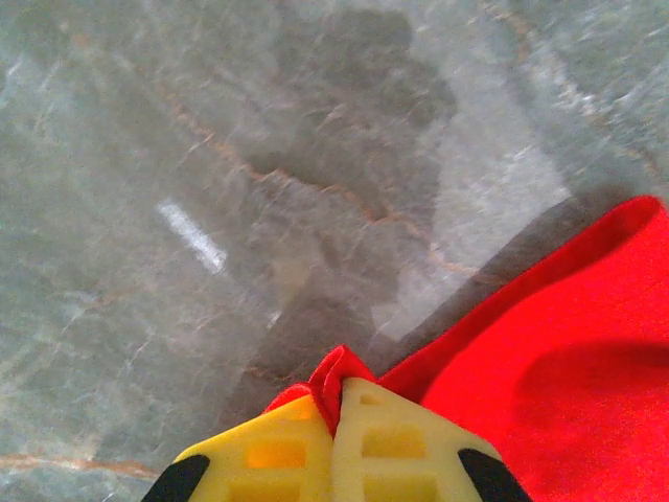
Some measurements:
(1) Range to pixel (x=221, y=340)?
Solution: 11.8 cm or so.
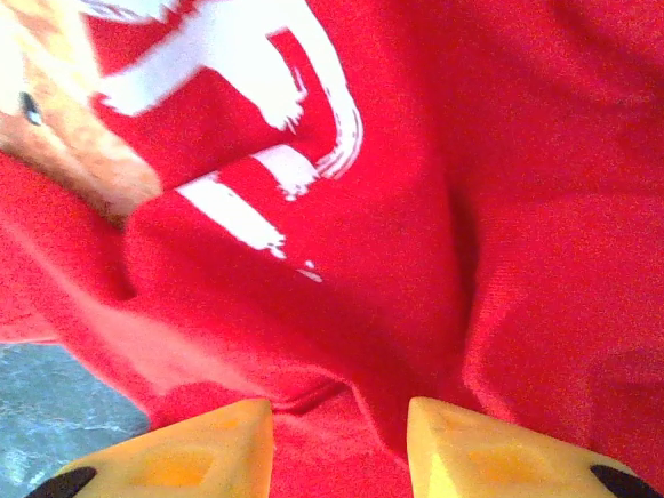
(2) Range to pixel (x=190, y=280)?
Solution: 10.4 cm or so.
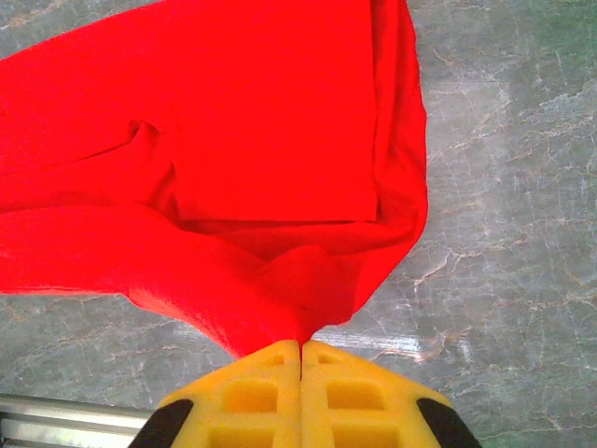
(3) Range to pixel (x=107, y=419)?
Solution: 37.5 cm or so.
